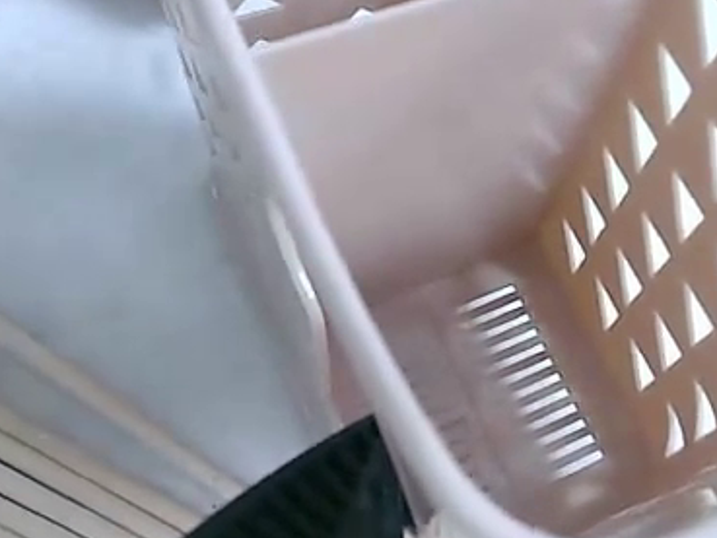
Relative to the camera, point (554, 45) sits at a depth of 7.1 inches.
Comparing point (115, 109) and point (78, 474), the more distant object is point (115, 109).
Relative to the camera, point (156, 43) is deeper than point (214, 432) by 2.0 inches.
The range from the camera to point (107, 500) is 8.6 inches.
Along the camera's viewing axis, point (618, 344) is 9.1 inches out.
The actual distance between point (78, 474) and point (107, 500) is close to 0.4 inches.
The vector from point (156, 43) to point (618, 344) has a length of 6.6 inches.
